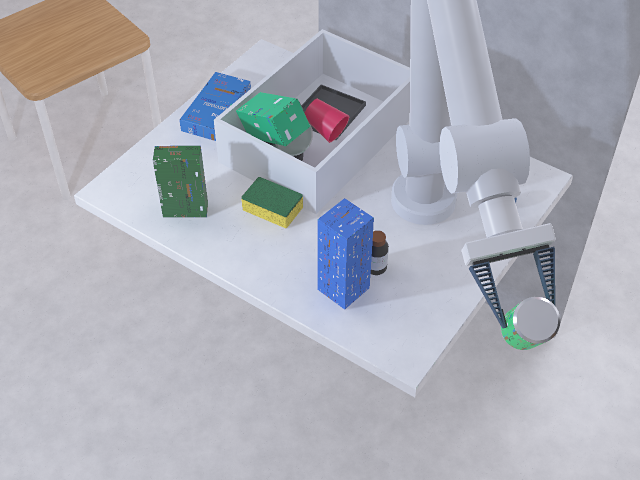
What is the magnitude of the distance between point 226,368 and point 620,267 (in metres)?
1.273

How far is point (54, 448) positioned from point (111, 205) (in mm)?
937

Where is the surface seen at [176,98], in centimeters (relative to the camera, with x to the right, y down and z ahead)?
(-53.2, -52.5, 355.1)

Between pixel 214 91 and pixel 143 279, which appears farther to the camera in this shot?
pixel 143 279

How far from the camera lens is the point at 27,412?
8.758ft

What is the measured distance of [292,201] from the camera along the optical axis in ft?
6.314

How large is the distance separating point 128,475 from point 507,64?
143.9 centimetres

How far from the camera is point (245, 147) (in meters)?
1.959

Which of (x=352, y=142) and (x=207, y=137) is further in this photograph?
(x=207, y=137)

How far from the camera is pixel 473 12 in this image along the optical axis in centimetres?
151.0

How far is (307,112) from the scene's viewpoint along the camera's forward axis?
1.995 meters

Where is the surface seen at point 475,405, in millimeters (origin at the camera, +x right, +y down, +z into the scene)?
(436, 464, 2684)

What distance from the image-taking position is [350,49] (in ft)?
7.025

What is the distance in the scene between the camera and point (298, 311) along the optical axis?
179.3 cm

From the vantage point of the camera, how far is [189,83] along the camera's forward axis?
3608mm

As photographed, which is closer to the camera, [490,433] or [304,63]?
[304,63]

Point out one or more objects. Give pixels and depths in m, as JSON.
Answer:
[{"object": "bottle", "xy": [379, 253], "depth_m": 1.803}, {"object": "box", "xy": [180, 181], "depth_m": 1.871}]

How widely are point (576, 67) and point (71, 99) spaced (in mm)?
2040
